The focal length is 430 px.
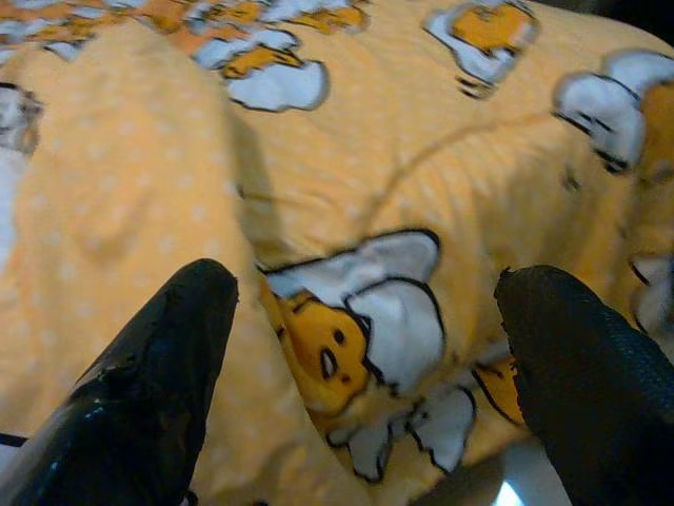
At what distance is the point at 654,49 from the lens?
1.580 feet

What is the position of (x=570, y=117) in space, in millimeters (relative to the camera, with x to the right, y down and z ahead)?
(224, -125, 401)

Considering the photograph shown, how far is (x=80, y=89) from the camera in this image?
0.308m

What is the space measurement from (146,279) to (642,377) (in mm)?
245

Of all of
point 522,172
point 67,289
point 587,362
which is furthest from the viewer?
point 522,172

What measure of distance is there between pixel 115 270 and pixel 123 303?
2.1 cm

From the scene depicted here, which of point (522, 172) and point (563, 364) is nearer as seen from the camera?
point (563, 364)

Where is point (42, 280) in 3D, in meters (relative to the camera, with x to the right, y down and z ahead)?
(-0.179, 0.019, 0.258)

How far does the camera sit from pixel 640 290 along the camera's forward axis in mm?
485

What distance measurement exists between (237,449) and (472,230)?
0.757 ft

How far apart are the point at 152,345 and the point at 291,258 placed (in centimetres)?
24.2

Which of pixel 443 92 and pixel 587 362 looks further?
pixel 443 92

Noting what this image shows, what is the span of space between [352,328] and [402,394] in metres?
0.076

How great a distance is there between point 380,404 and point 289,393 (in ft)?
0.328

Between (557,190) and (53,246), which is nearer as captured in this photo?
(53,246)

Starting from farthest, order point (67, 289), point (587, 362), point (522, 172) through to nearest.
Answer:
point (522, 172) → point (67, 289) → point (587, 362)

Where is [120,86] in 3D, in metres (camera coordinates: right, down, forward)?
(-0.157, -0.118, 0.308)

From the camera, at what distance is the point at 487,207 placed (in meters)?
0.345

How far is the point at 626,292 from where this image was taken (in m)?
0.483

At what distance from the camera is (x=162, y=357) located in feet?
0.216

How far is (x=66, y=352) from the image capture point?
24.7cm

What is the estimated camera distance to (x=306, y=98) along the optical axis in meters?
0.430

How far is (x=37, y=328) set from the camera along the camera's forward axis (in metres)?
0.249
